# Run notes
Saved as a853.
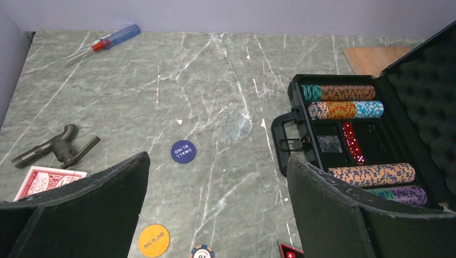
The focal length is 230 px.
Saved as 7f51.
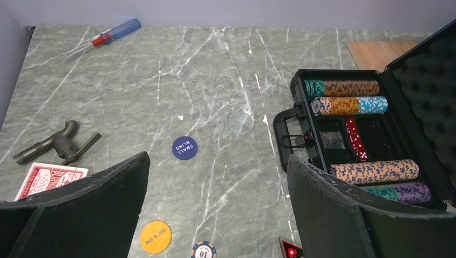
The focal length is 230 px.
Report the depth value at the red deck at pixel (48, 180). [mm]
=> About 378 millimeters.
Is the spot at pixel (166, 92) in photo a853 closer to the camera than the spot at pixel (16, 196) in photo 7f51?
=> No.
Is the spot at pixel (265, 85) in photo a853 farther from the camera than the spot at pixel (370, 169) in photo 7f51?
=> Yes.
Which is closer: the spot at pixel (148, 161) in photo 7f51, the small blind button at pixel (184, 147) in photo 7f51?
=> The spot at pixel (148, 161) in photo 7f51.
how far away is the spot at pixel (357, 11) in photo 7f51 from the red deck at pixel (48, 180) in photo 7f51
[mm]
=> About 804 millimeters.
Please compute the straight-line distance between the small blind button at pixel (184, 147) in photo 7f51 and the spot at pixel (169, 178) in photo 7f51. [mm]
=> About 63 millimeters.
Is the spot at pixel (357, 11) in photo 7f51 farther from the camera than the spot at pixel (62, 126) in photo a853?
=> Yes.
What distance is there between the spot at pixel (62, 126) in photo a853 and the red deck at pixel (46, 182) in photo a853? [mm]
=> About 113 millimeters.
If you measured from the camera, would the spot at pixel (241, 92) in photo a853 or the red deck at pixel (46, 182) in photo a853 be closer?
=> The red deck at pixel (46, 182) in photo a853.
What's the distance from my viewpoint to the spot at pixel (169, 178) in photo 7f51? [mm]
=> About 419 millimeters.
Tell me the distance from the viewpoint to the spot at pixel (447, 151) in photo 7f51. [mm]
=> About 429 millimeters.
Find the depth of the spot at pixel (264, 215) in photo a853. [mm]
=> About 414 millimeters.
